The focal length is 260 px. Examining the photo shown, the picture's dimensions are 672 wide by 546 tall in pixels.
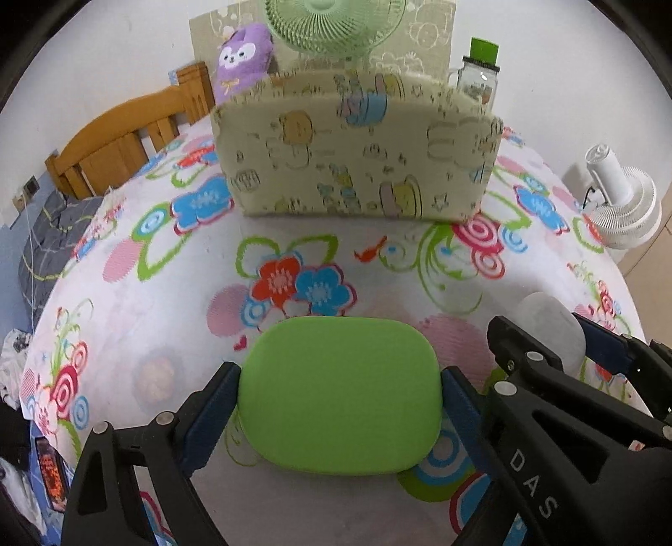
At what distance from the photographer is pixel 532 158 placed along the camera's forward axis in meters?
0.309

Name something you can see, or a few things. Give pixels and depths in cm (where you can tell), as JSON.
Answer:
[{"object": "flowered cloth", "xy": [378, 261], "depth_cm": 17.4}, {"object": "purple plush toy", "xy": [243, 63]}, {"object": "green wire-grille fan", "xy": [336, 25]}]

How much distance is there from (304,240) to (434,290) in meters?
0.098

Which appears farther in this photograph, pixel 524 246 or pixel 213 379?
pixel 524 246

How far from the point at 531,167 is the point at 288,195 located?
0.374 metres

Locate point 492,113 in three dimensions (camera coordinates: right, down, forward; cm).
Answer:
(10.7, -12.7, 12.4)

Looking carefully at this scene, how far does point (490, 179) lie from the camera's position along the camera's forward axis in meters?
0.244

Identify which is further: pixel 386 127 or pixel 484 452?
pixel 386 127

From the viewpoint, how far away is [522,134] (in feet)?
1.473

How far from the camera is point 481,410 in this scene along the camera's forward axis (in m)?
0.070

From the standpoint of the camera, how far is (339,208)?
190 mm

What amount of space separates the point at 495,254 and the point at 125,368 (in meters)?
0.291

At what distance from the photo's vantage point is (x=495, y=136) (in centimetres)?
12.2

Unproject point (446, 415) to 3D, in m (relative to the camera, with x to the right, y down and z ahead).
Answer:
(0.056, 0.063, 0.116)

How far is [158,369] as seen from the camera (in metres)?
0.131

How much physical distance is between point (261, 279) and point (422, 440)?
13.5 centimetres

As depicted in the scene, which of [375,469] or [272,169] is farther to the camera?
[272,169]

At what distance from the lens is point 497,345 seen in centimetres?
10.3
